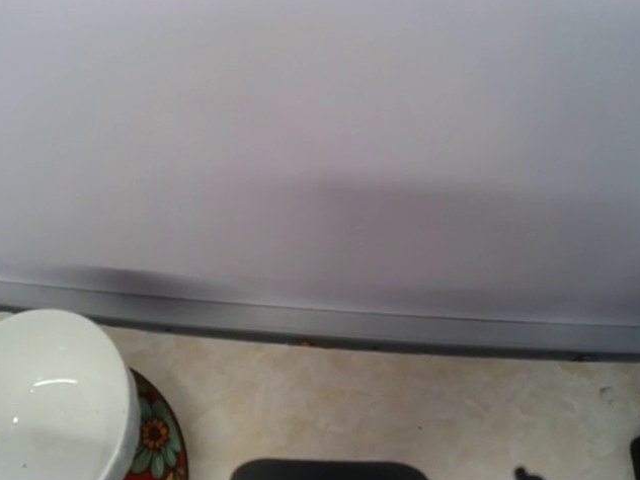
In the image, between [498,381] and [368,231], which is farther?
[498,381]

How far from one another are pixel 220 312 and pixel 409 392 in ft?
0.456

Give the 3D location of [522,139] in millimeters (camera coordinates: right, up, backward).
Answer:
(88, 44, -215)

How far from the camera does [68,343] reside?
26.3 cm

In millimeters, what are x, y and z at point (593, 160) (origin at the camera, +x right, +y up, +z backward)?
(126, 36, -219)

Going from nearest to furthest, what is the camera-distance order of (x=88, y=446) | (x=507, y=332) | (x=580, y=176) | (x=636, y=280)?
(x=580, y=176) < (x=88, y=446) < (x=636, y=280) < (x=507, y=332)

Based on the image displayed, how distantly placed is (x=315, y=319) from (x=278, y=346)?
1.29 inches

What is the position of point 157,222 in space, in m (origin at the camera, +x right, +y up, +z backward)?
(-0.094, 0.010, -0.290)

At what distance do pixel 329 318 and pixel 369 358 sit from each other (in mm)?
42

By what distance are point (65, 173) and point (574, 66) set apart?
0.252 metres

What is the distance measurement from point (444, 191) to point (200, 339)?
187 mm

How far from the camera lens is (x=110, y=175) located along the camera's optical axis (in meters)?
0.261

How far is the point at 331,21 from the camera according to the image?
181mm

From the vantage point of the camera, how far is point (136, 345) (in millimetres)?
330

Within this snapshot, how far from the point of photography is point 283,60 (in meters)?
0.196

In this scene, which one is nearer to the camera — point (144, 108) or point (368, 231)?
point (144, 108)

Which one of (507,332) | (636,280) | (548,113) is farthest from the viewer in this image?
(507,332)

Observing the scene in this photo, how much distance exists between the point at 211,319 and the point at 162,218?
94mm

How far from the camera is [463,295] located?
0.322 meters

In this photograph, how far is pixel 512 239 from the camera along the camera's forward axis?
27.1 cm

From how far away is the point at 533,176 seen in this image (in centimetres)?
23.2

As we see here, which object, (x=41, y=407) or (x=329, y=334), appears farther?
(x=329, y=334)

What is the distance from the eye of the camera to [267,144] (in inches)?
9.18
